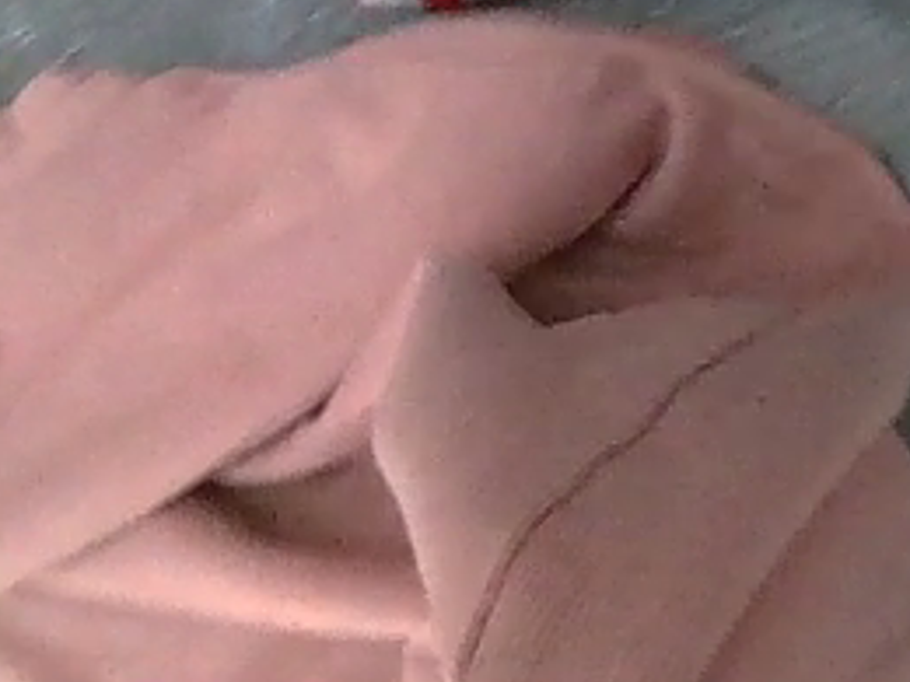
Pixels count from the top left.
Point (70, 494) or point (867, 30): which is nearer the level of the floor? point (867, 30)
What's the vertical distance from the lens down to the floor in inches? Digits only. 9.9
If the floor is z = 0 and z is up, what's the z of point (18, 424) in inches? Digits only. 0.8
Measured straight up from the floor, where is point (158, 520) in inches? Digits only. 0.7
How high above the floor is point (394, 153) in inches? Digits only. 0.7
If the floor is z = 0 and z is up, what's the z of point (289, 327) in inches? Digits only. 0.8
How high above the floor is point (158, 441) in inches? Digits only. 0.9
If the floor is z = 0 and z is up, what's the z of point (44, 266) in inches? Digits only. 0.6
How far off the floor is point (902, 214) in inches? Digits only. 0.0
